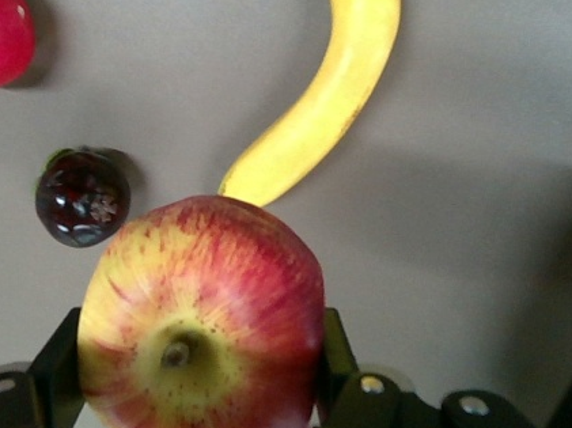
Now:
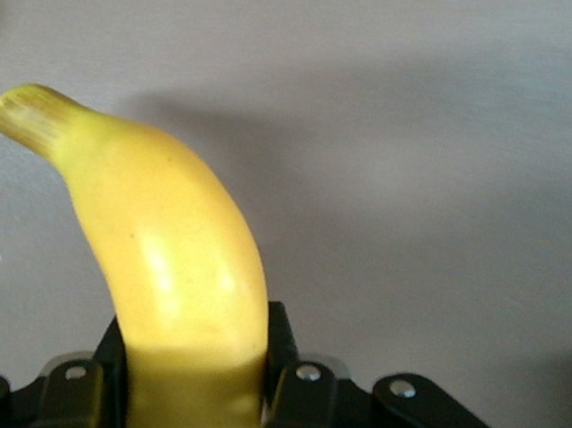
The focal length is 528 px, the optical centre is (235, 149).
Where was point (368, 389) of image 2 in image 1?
on the gripper
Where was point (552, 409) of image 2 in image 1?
[545, 195]
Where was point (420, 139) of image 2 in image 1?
out of view
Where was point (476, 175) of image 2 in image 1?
[571, 30]
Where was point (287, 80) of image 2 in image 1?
out of view
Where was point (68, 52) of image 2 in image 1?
out of view
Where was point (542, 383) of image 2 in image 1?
[547, 178]
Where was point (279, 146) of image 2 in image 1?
out of view
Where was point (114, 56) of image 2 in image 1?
out of view
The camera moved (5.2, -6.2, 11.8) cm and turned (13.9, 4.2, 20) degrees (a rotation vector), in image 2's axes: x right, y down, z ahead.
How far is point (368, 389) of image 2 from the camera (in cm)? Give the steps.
In image 1: it moves with the camera, so can't triangulate
Depth by eye ≈ 21.5 cm
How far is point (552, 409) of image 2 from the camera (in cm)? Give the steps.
In image 1: (545, 195)
Lens distortion: small
With the camera's turn undone = (545, 195) rotated by (-13.9, -4.2, -20) degrees = (522, 218)
Shift in y = 218 - 409 = -191 px
Pixels from centre = 218 - 149 = 69 px
Depth = (focal length × move down - pixels from centre × move ahead) / shift = (528 × (-6.2) - 69 × 11.8) / (-191) = (-3273.6 - 814.2) / (-191) = -4087.8 / (-191) = 21.4 cm
